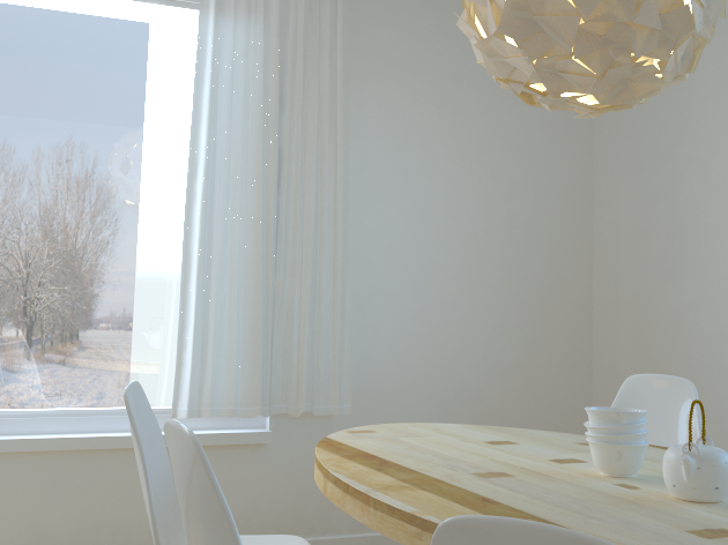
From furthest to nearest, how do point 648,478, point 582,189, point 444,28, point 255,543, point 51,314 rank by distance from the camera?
point 582,189 > point 444,28 > point 51,314 > point 255,543 > point 648,478

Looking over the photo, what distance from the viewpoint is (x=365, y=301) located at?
4.70 meters

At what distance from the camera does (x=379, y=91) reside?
4730mm

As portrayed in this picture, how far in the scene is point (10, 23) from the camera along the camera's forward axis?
4.15 meters

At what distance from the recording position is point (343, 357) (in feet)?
15.0

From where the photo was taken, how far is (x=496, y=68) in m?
2.40

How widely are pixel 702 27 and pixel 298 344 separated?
2586 millimetres

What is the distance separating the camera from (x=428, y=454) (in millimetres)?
2774

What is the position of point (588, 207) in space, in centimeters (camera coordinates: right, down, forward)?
(115, -33, 521)

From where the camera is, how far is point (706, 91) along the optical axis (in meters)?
4.49

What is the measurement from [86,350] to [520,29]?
2.67 metres

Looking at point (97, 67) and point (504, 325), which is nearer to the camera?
point (97, 67)

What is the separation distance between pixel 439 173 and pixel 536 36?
261 centimetres

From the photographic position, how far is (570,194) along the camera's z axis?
5161mm

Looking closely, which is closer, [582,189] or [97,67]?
[97,67]

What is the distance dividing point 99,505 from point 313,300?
3.93 feet

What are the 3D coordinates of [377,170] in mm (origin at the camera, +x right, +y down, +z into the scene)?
(62, -474, 4722)

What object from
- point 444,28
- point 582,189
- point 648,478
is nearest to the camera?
point 648,478

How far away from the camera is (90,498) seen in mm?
4203

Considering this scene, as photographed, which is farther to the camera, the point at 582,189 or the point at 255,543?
the point at 582,189

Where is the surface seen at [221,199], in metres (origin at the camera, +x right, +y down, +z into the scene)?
(-0.60, -0.31, 4.32)

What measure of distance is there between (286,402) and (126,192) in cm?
113

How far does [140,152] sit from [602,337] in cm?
243
